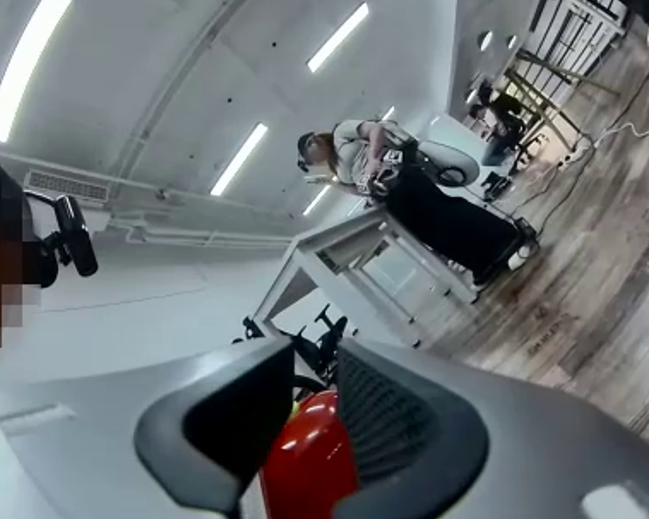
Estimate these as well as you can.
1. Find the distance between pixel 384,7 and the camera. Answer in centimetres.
Roughly 288.3 centimetres.
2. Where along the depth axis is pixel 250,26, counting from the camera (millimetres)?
Roughly 2294 millimetres.
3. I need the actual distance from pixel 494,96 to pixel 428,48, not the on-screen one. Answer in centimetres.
Roughly 244.4 centimetres.
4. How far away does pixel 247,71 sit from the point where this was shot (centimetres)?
Roughly 281.0 centimetres.
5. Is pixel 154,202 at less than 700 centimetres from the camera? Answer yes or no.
Yes.
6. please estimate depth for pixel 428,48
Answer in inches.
Roughly 155.4 inches.
